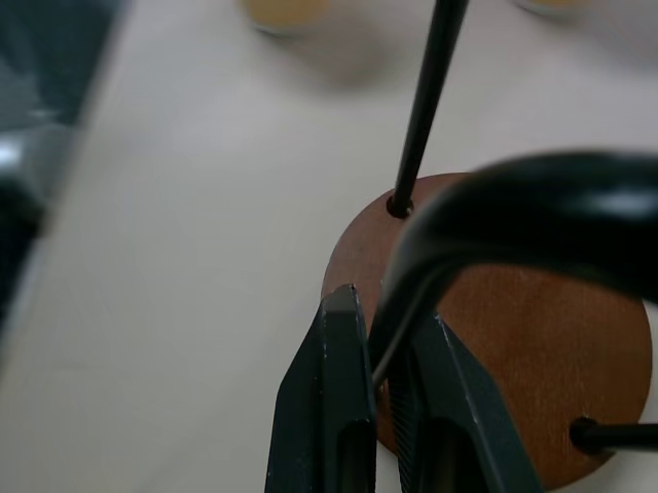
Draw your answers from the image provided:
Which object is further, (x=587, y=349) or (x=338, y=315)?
(x=587, y=349)

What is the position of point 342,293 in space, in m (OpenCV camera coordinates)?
(0.004, 0.010, 0.087)

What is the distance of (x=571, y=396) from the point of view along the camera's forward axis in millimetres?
115

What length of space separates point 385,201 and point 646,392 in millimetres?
94

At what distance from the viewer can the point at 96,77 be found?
0.22 metres

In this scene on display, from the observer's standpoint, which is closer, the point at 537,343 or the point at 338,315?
the point at 338,315

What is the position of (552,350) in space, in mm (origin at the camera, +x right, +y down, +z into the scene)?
(68, 31, 119)

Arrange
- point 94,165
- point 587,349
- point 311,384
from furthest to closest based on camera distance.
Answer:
point 94,165
point 587,349
point 311,384

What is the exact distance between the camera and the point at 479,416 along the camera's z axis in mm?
60

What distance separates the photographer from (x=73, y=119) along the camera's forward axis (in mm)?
205

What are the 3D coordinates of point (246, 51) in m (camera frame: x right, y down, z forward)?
(-0.041, -0.105, 0.216)

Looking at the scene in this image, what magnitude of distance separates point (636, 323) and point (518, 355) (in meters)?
0.04

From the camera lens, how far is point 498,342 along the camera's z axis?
0.394ft

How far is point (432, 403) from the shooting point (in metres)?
0.06

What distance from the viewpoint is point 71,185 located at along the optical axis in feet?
0.62

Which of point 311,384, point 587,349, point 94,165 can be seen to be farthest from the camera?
point 94,165

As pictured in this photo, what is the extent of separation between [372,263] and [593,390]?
0.07 metres

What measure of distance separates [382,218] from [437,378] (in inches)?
3.02

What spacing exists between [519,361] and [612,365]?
1.05 inches

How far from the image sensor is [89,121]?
0.668 ft

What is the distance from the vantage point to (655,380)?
0.13 meters

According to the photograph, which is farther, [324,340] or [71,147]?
[71,147]
